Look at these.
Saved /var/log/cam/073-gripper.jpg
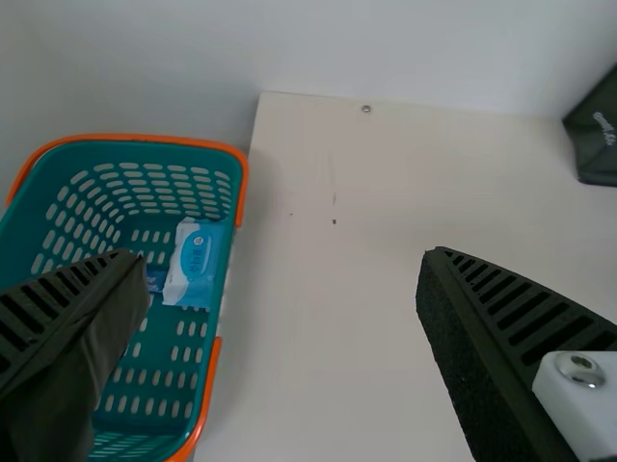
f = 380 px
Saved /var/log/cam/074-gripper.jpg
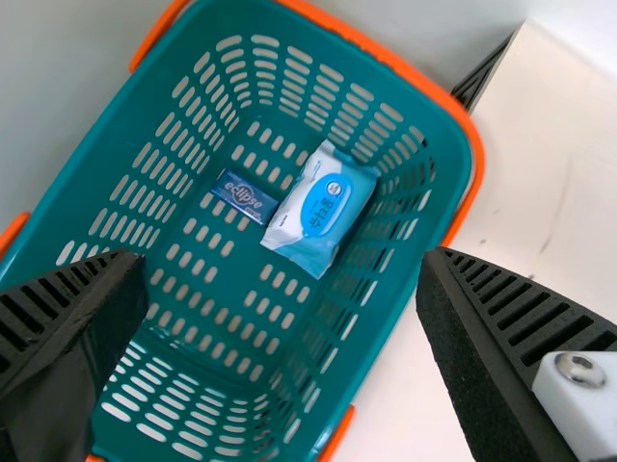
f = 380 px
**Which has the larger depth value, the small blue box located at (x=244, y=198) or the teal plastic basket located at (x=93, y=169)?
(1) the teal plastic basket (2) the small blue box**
2

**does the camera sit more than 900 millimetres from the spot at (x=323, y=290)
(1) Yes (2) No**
2

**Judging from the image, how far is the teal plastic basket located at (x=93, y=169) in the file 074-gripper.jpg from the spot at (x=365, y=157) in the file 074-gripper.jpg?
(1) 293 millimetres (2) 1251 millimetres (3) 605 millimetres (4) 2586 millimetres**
1

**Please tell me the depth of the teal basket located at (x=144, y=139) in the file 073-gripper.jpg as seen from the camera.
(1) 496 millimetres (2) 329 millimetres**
1

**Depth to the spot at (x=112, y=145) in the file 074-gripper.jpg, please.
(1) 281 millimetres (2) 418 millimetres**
1

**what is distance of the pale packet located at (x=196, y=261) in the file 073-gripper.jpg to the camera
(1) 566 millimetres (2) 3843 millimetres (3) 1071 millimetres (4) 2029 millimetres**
1

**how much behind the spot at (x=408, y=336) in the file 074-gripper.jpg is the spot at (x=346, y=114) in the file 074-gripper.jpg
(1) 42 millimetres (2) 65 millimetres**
2

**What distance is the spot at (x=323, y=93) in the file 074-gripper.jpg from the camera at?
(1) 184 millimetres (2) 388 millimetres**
2

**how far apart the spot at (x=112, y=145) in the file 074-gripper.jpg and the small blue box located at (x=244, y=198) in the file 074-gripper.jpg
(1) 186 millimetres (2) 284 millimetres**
1

